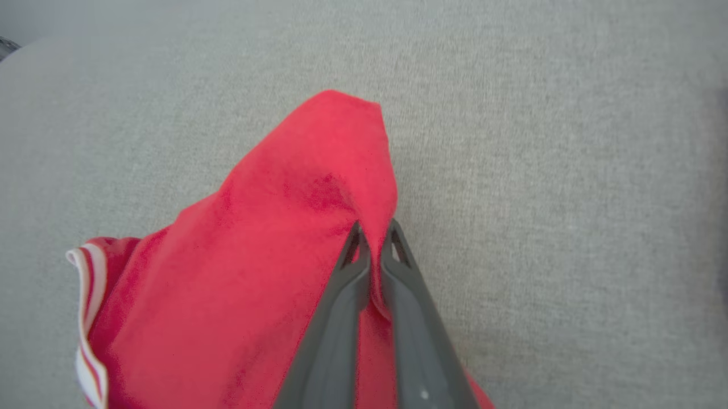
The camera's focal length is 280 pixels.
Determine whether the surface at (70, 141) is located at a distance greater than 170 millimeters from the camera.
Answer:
Yes
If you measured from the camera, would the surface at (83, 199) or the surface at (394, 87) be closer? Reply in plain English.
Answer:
The surface at (394, 87), by the look of it.
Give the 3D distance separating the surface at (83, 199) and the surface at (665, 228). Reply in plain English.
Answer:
400 millimeters
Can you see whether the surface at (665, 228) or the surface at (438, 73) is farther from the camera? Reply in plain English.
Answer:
The more distant is the surface at (438, 73).
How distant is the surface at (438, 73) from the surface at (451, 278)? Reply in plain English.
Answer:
About 134 millimeters, straight-line.
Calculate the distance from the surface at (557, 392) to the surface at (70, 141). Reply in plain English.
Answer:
Best guess: 423 millimeters.
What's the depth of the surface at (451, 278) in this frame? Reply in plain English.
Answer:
149 millimeters, roughly.
